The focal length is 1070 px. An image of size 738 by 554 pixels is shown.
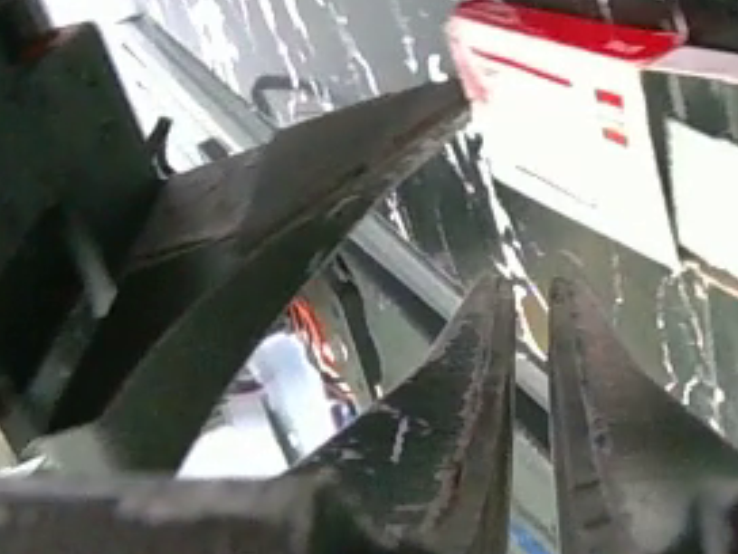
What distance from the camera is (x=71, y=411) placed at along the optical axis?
0.175 meters

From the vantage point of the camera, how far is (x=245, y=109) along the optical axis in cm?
50.3

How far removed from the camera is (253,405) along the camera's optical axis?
893mm

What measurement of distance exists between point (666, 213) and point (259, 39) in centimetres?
27.8

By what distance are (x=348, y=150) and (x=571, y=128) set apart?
0.052 meters

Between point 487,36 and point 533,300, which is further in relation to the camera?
point 533,300

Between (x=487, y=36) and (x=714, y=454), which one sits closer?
(x=714, y=454)

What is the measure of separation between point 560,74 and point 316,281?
290mm

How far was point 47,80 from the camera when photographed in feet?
0.672

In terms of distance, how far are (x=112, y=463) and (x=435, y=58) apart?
0.139 meters

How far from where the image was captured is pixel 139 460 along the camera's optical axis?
17.7 cm

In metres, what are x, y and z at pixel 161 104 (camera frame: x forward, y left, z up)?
(0.712, 0.132, 0.113)

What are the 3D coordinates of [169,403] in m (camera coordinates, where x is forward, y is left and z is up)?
(0.185, 0.032, -0.020)

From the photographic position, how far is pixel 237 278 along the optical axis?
198 mm

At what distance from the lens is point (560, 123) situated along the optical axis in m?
0.194

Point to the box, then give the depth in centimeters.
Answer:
(606,156), 18.4 centimeters

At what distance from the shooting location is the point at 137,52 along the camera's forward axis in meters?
0.715

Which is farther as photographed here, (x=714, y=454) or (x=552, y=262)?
(x=552, y=262)
